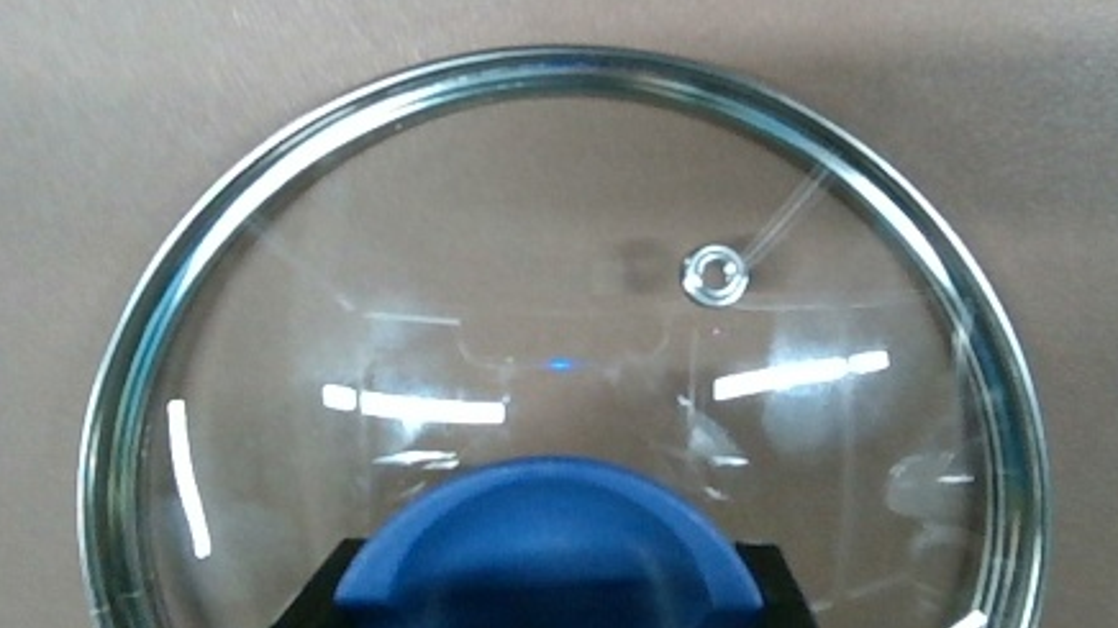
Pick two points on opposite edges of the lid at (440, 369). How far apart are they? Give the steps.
Actual size ≈ 16.4 cm
Opposite edges: (105, 357), (1033, 392)
Size in pixels = √((1033 - 105)² + (392 - 357)²) = 929 px
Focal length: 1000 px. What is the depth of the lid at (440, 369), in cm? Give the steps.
Distance from the camera = focal length · actual size / size in pixels = 1000 · 16.4 / 929 = 17.7 cm
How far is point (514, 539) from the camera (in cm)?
13.7
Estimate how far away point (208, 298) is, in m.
0.176
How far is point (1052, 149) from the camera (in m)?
0.175
